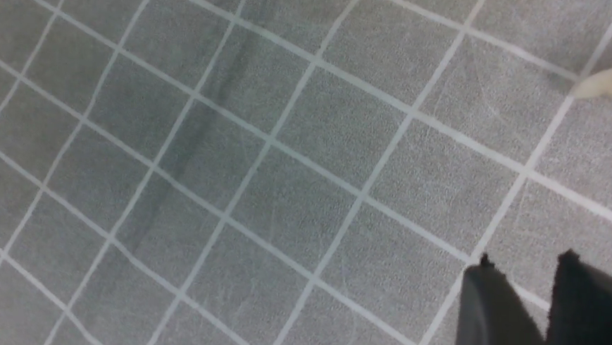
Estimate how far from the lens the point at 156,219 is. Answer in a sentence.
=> It's roughly 29.2 cm from the lens.
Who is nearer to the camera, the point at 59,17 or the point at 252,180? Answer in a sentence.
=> The point at 252,180 is closer to the camera.
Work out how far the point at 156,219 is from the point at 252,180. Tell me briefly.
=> Roughly 5.0 cm in a straight line.
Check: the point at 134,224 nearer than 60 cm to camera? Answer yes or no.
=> Yes.
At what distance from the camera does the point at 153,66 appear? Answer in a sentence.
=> I'd estimate 30.7 cm.
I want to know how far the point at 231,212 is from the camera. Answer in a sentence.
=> It's 28.1 cm away.
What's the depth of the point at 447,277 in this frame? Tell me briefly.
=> Estimated at 25.0 cm.
